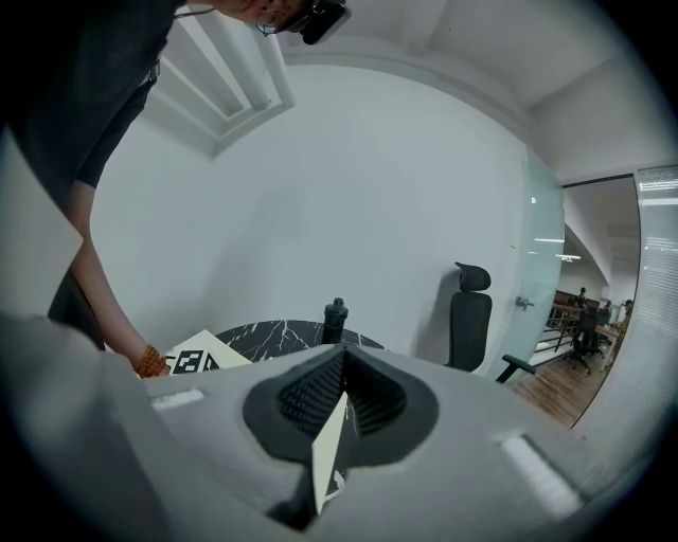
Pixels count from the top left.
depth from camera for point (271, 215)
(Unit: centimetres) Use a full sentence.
The camera sees point (271, 215) at a depth of 90.6 centimetres.

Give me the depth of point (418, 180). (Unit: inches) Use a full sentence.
Point (418, 180) has a depth from the camera of 35.1 inches.

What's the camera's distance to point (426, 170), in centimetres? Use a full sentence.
Looking through the camera, point (426, 170) is about 88.4 centimetres away.

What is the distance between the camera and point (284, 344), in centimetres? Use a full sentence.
Point (284, 344) has a depth from the camera of 58.9 centimetres.

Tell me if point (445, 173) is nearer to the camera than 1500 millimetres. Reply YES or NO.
YES

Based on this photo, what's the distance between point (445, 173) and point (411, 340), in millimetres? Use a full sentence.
A string stretched from point (445, 173) to point (411, 340) would measure 1191 millimetres.

